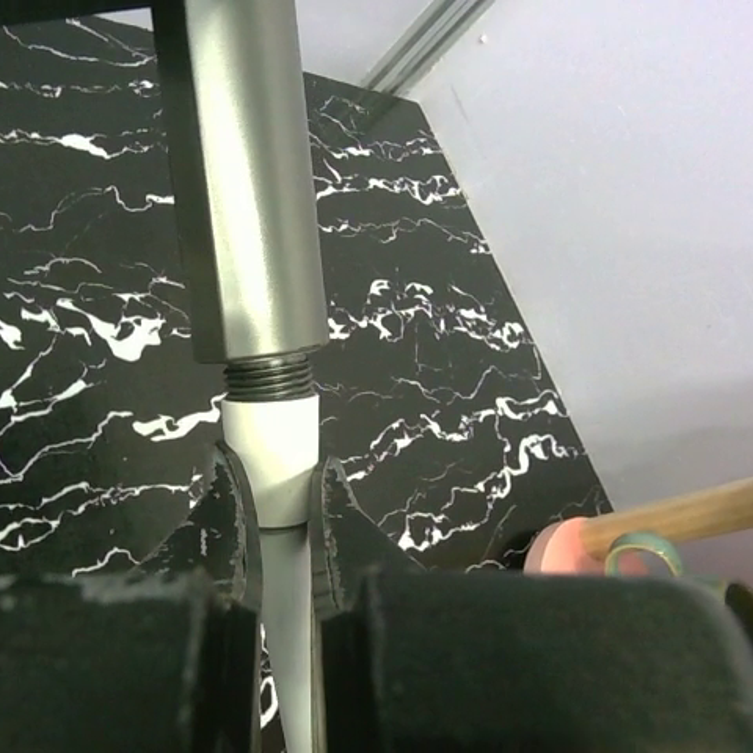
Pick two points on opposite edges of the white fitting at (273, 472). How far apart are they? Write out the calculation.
Physical span ≈ 2.8 cm
Edge pixels: (270, 403), (276, 528)
Span in pixels = √((276 - 270)² + (528 - 403)²) = 125 px
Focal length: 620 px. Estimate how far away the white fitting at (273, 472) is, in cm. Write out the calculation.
Distance = focal length × physical span / span in pixels = 620 × 2.8 / 125 = 13.9 cm
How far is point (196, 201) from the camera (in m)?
0.13
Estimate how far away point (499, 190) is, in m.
0.60
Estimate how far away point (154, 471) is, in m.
0.30
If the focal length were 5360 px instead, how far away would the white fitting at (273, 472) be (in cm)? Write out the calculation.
Distance = focal length × physical span / span in pixels = 5360 × 2.8 / 125 = 120.1 cm
